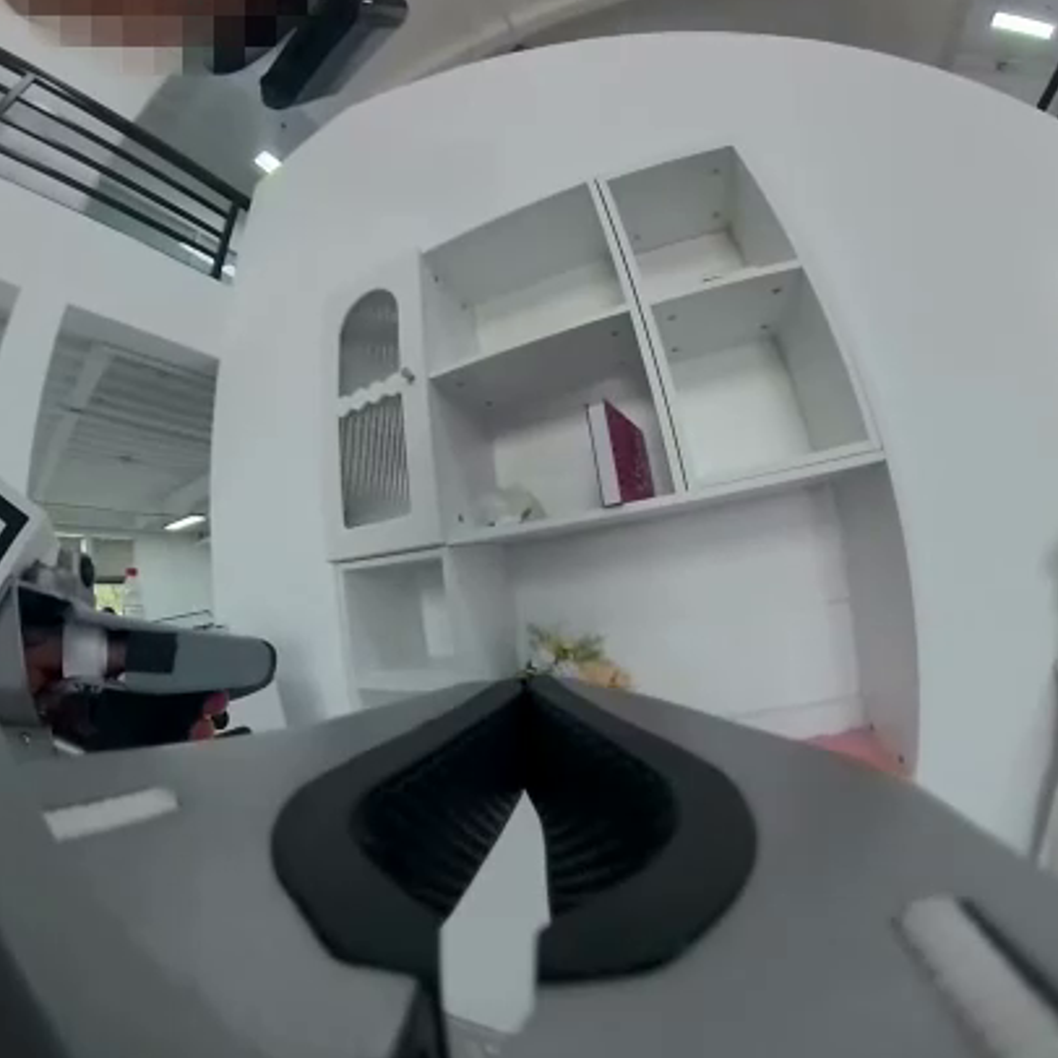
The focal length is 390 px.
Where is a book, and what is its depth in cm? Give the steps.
Pixel: (621, 446)
Endpoints: (612, 405), (630, 502)
Apparent span = sqrt((630 - 612)**2 + (502 - 405)**2) = 99 px
Actual span ~ 16.2 cm
Distance = focal length * actual span / apparent span = 390 * 16.2 / 99 = 63.8 cm
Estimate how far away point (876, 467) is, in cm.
47.2
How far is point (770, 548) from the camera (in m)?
0.699
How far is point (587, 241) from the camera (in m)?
0.815
